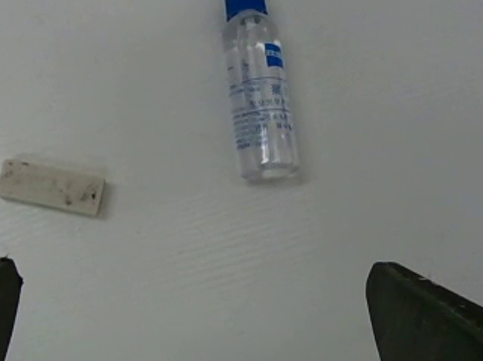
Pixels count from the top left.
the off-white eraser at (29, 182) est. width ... 2.1 cm
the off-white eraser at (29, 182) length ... 5.4 cm
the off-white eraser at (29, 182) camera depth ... 30.8 cm
